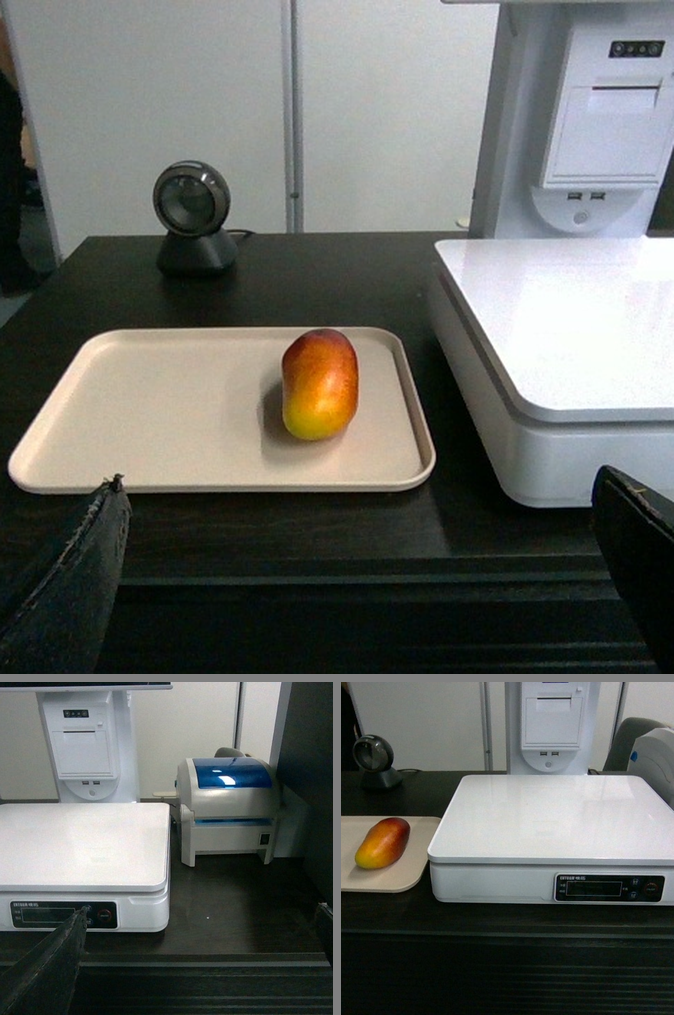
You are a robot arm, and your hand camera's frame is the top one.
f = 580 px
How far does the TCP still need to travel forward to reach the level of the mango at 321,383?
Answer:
27.8 cm.
